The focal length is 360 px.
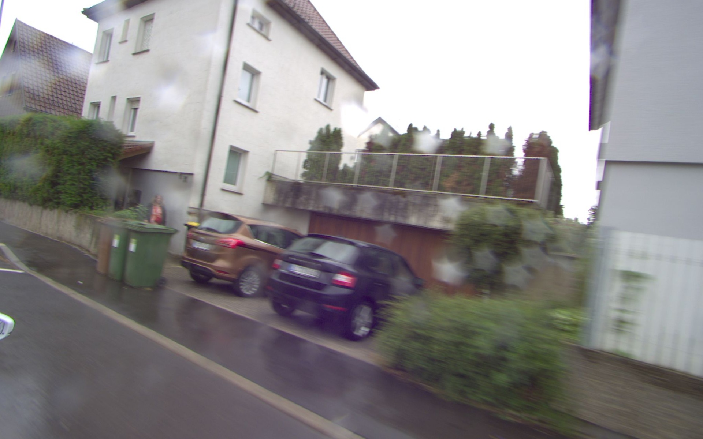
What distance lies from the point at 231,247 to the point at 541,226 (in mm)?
5187

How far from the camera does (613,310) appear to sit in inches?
122

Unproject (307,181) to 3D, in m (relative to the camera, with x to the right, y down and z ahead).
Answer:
(-1.45, -1.47, 11.48)

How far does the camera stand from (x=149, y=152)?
1141 centimetres

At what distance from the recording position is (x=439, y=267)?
9515mm

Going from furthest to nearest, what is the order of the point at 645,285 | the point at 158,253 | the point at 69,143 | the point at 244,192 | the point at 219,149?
the point at 244,192 > the point at 219,149 > the point at 69,143 > the point at 158,253 > the point at 645,285

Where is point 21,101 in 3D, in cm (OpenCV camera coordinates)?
(-1752, -648, 1908)

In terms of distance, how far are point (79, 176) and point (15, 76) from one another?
18.1 meters

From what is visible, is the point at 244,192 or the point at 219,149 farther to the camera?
the point at 244,192

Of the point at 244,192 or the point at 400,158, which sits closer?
the point at 400,158

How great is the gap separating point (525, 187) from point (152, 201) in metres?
9.76

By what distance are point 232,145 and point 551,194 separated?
9.24 metres

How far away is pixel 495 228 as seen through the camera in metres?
5.58

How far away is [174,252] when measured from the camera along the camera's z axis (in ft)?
34.0

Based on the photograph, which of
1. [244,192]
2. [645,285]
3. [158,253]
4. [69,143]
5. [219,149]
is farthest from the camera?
[244,192]

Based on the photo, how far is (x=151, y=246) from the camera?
20.4 feet

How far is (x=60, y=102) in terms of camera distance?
19.3 meters

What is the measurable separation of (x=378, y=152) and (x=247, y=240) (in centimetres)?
562

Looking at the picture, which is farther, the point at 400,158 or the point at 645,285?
the point at 400,158

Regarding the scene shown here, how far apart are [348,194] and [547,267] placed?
5.92 metres

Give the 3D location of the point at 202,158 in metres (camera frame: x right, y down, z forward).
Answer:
(-4.29, -1.95, 10.30)

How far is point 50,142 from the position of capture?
9502 mm

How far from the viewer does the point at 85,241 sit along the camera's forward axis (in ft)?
27.6
